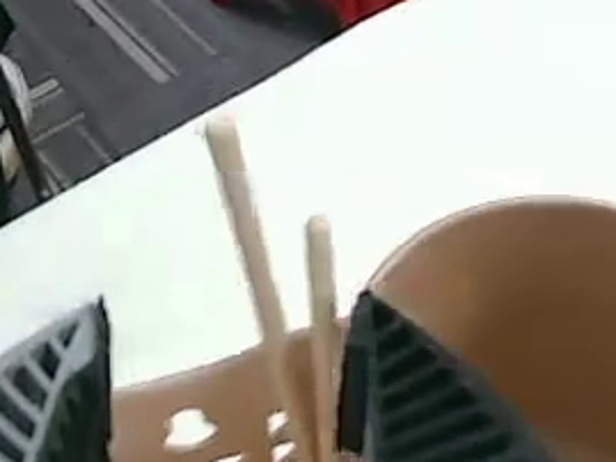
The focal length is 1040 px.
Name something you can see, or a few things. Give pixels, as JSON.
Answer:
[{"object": "top paper cup", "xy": [603, 376]}]

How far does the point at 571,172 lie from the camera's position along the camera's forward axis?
441 millimetres

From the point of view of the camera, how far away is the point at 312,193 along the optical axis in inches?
17.10

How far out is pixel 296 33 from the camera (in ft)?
5.082

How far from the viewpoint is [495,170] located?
44.2 cm

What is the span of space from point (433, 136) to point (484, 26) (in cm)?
6.9

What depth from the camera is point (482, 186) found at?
43.7 cm

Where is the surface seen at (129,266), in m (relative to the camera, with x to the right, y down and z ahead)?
(-0.068, 0.014, 0.396)

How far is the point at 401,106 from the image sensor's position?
460 millimetres

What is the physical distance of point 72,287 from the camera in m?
0.390

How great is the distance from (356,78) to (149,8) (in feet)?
3.826

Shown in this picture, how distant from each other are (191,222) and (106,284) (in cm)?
4.2

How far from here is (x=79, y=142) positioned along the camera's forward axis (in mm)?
1432

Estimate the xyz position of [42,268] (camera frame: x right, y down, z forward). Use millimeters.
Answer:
(-102, 15, 394)

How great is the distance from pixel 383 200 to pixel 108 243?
11.4cm
